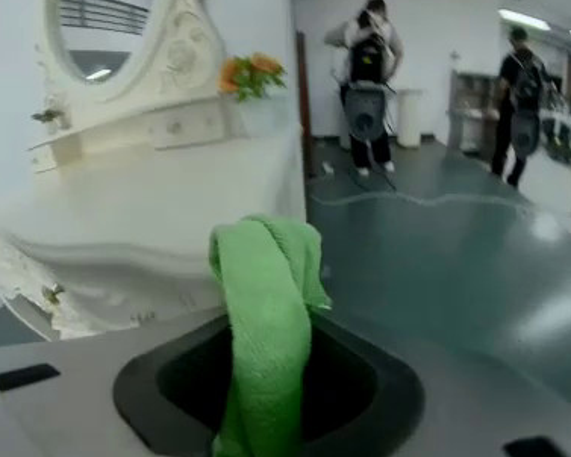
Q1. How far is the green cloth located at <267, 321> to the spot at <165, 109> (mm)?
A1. 408

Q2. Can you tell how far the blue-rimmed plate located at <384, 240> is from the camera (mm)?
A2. blue-rimmed plate not visible

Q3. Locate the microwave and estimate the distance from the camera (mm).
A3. not in frame

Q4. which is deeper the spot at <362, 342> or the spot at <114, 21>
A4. spot at <114, 21>

